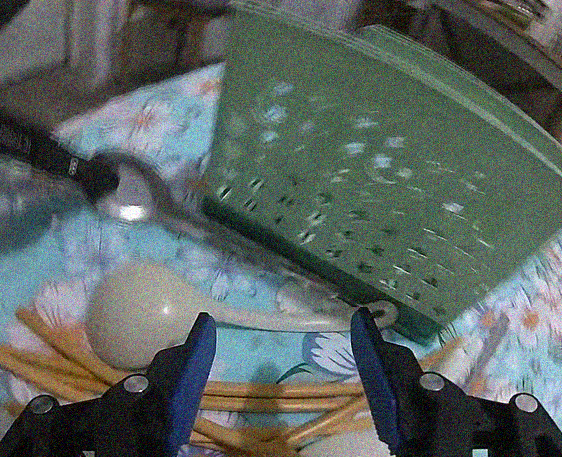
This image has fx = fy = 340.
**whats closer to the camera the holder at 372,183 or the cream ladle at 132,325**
The cream ladle.

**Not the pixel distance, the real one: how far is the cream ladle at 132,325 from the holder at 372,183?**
Approx. 129 millimetres.

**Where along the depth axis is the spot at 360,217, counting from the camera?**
Approx. 172 millimetres.

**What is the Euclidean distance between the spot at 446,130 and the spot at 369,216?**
Approx. 61 millimetres.

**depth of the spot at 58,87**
Approx. 1070 millimetres.

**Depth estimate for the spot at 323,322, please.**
Approx. 188 millimetres.

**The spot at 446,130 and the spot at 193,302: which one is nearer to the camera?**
The spot at 446,130.

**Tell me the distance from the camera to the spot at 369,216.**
Approx. 169 millimetres.

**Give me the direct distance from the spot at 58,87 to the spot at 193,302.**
Approx. 1412 millimetres.

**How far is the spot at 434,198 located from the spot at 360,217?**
Approx. 41 millimetres.

